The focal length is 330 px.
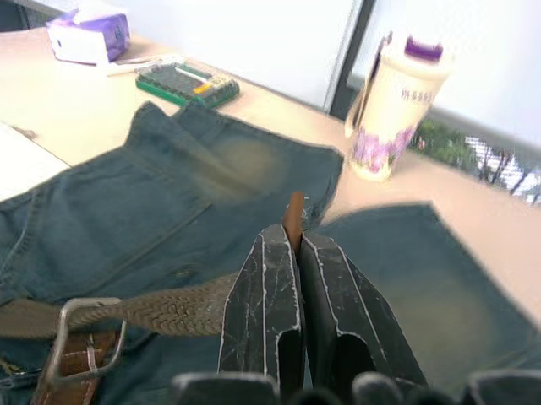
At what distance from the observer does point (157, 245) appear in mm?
314

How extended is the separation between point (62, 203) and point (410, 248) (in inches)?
14.33

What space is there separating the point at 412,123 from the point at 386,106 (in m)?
0.037

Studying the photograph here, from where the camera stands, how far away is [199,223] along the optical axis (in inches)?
13.47

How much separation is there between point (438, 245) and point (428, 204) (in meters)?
0.063

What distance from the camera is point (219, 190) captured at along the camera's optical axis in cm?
38.1

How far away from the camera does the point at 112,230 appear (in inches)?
12.58

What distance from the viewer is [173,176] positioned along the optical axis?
0.390 m

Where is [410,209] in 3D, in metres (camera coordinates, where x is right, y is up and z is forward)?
(0.169, -0.007, 0.404)

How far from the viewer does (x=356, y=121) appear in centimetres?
45.1

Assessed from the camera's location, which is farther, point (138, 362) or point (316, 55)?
point (316, 55)

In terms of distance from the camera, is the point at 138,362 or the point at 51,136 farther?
the point at 51,136

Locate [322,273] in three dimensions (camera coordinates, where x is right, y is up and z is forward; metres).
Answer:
(0.011, -0.015, 0.072)

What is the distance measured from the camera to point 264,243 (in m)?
0.081

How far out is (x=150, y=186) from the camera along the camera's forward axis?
14.71 inches

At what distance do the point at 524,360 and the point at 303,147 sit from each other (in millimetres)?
335

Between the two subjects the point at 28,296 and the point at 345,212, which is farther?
the point at 345,212
